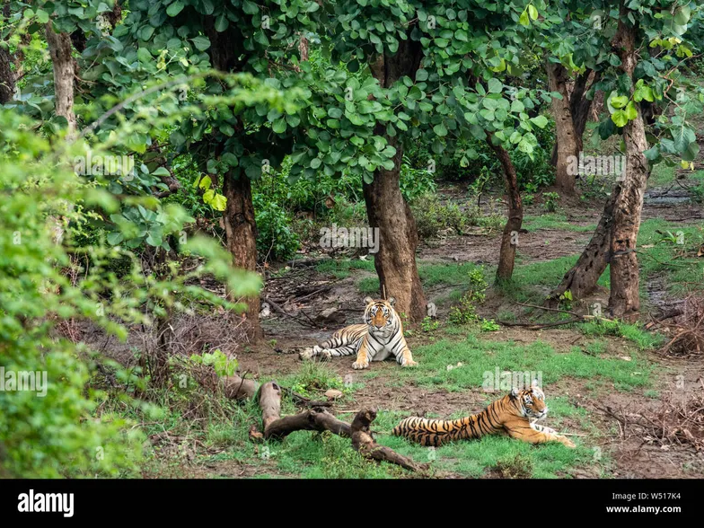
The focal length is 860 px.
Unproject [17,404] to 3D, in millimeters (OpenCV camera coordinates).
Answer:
(-1370, 576, 3502)

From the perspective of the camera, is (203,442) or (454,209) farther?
(454,209)

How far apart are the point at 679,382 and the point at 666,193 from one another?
35.6ft

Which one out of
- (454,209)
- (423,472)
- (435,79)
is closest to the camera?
(423,472)

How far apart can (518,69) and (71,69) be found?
6.27m

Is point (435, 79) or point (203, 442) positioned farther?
point (435, 79)

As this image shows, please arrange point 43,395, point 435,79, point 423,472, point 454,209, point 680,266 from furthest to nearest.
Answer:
point 454,209
point 680,266
point 435,79
point 423,472
point 43,395

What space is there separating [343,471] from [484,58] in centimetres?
579

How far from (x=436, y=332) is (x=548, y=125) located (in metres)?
11.8

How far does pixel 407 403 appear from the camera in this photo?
8.79 meters

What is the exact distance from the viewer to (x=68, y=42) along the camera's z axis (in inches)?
296

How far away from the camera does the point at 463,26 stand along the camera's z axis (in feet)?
32.9

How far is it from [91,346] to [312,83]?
12.8 ft

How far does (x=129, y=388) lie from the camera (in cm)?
816

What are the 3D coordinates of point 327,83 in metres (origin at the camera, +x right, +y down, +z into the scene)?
(-0.28, -2.05, 9.73)

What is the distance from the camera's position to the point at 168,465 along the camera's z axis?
675 cm

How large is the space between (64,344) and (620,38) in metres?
9.28

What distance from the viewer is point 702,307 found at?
10193 millimetres

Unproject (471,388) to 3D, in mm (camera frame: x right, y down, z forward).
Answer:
(1278, 1326, 9129)

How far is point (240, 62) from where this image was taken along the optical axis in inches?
407

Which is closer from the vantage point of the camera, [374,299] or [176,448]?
[176,448]

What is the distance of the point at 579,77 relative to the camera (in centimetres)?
1906

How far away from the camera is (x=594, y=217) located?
59.8 feet
